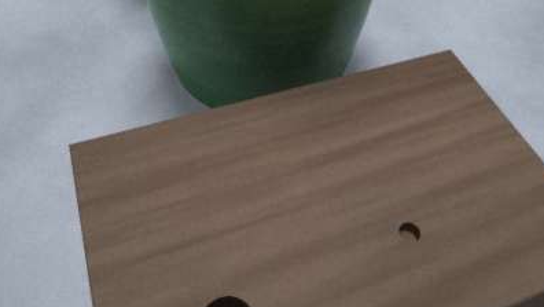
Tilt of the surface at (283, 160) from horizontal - 0 deg
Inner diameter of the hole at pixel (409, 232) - 5 mm
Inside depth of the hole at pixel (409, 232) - 4 mm
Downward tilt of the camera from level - 54 deg
